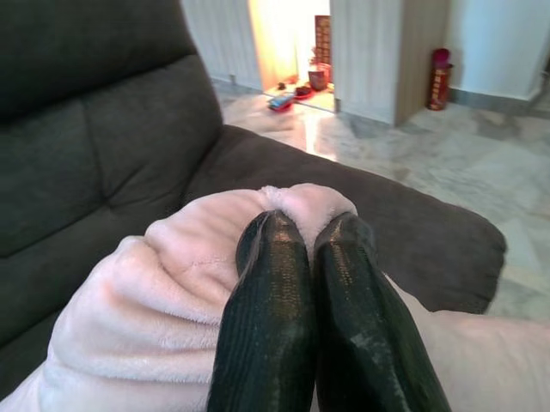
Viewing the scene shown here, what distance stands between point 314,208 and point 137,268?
5.2 centimetres

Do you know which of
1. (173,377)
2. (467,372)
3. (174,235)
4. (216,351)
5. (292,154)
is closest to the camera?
(216,351)

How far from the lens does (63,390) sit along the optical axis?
0.093 metres

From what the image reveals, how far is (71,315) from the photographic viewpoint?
0.102 meters

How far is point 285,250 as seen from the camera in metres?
0.070

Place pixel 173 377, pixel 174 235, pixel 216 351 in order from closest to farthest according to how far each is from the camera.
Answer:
pixel 216 351 < pixel 173 377 < pixel 174 235

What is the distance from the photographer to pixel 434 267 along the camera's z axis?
45.2cm

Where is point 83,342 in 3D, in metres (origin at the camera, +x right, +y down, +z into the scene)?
(-0.052, 0.039, 0.094)

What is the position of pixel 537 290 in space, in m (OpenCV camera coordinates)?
(0.746, 0.258, 0.985)

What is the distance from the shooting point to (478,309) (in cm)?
43.7

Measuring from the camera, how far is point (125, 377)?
8.8cm

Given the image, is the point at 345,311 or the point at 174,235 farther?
the point at 174,235

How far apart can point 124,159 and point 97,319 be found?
2.009 ft

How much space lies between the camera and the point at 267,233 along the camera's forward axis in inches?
3.05

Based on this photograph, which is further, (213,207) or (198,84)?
(198,84)

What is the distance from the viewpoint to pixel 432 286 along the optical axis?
442 mm

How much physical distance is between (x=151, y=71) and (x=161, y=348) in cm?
72.3

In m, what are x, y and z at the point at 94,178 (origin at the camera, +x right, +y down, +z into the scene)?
(-0.323, -0.040, 0.624)

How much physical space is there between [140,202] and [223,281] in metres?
0.629

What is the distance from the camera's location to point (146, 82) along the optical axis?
693 mm

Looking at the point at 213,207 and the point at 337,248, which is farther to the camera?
the point at 213,207

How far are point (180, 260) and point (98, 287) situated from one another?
2.5cm

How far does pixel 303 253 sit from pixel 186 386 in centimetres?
4.4
